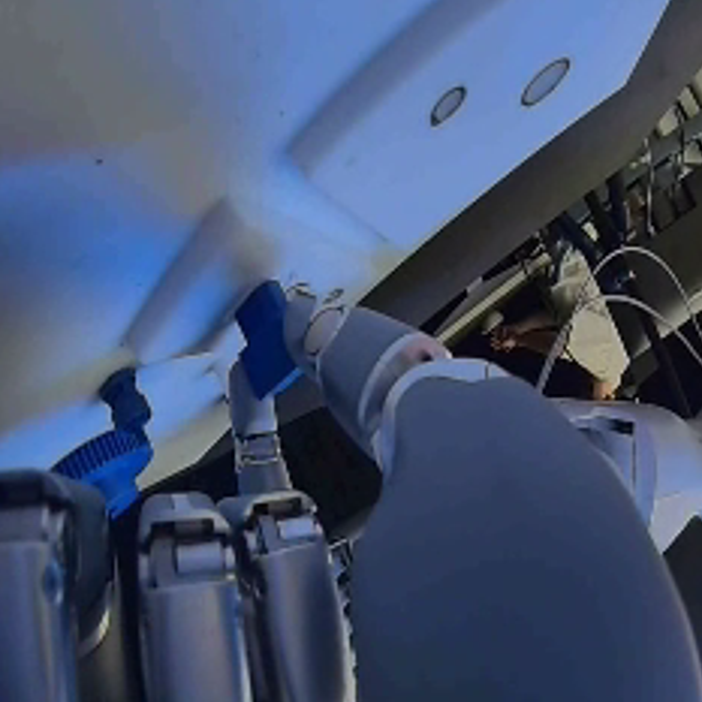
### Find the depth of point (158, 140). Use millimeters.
71 millimetres

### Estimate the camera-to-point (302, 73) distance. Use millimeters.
82 millimetres

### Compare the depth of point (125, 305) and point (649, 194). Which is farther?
point (649, 194)

